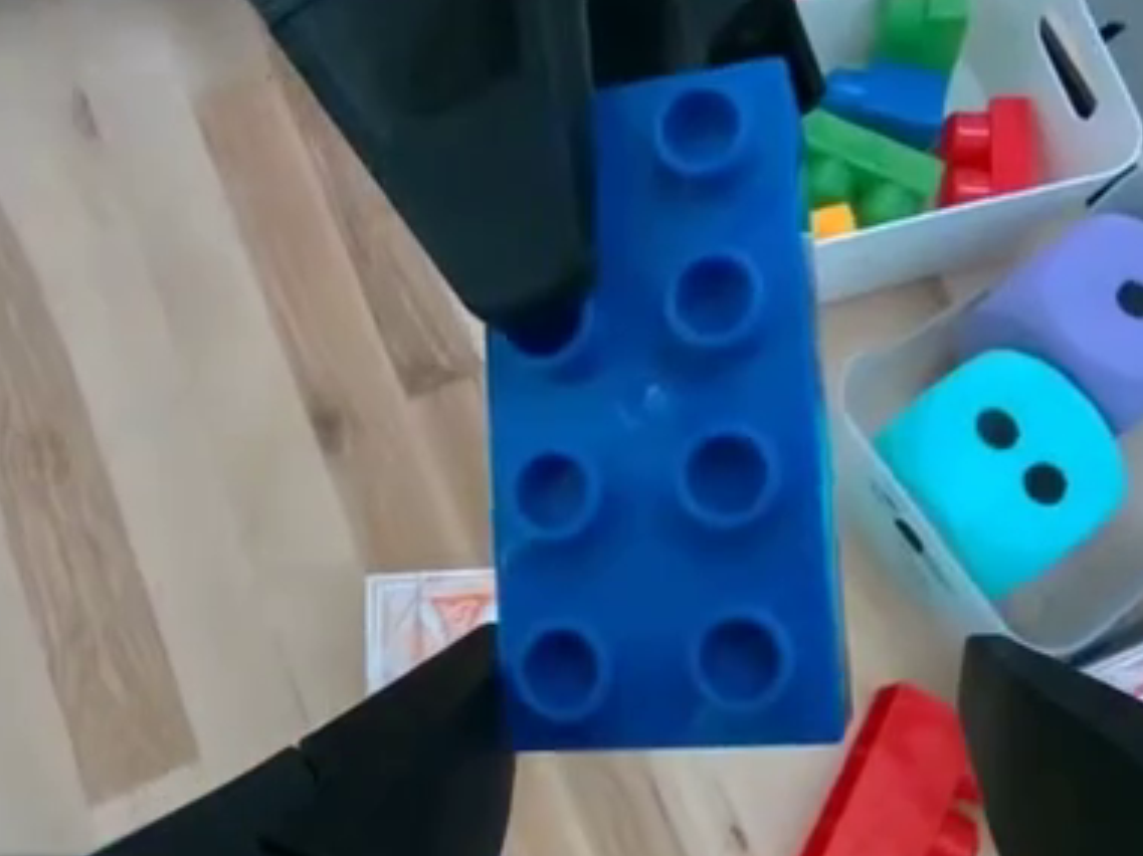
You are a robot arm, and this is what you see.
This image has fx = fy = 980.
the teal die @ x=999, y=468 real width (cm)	8.0
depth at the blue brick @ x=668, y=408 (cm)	9.0
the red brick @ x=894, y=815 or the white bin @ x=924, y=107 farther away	white bin
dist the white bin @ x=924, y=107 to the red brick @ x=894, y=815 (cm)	32.6
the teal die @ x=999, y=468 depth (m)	0.370
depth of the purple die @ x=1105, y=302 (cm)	39.1
